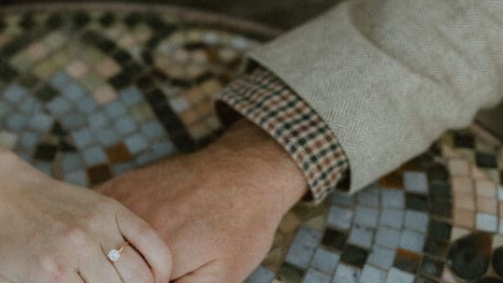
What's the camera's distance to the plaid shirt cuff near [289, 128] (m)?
0.618 m.
